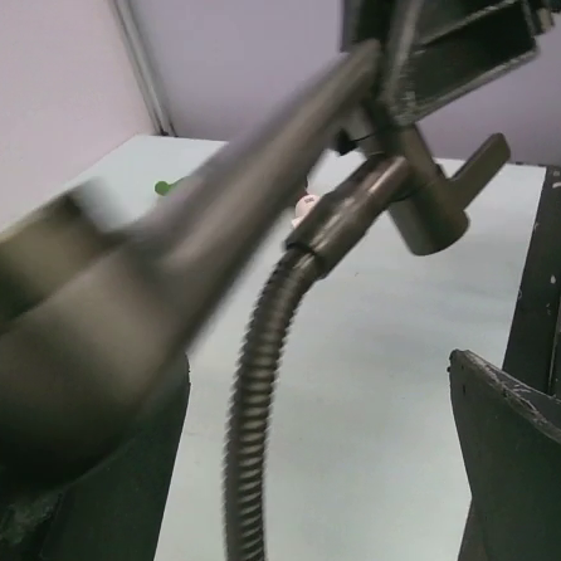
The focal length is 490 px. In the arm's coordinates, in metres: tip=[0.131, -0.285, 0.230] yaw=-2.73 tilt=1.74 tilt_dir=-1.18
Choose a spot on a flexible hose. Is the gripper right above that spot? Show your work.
Flexible hose: pixel (294, 273)
Spot straight below the gripper: (322, 364)
Offset right in the picture ≈ -0.008 m
Offset up in the picture ≈ 0.025 m
Picture right, in the arm's axes = (cos(yaw), sin(yaw)) = (cos(-2.73), sin(-2.73)) = (-0.916, -0.400)
Picture up, in the arm's axes = (-sin(yaw), cos(yaw)) = (0.400, -0.916)
Move = offset right * picture right + offset up * picture up = -0.008 * (-0.916, -0.400) + 0.025 * (0.400, -0.916) = (0.017, -0.020) m
New position = tip + move = (0.131, -0.285) + (0.017, -0.020) = (0.148, -0.305) m
Distance to move = sqrt(0.017^2 + (-0.020)^2) = 0.026 m
Lined up (within 0.02 m)? 0.026 >= 0.02, so no
